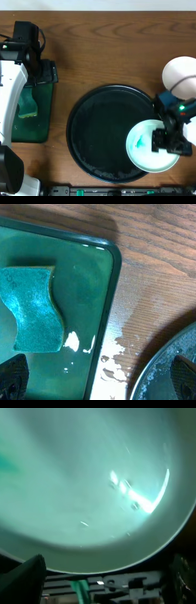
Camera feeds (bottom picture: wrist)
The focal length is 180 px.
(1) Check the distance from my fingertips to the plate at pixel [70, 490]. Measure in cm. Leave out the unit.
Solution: 7.2
